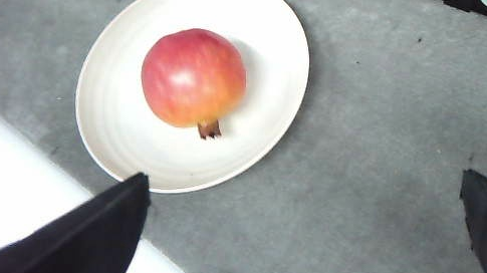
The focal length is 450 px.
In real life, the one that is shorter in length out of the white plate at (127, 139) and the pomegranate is the pomegranate.
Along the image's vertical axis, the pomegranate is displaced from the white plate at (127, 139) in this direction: up.
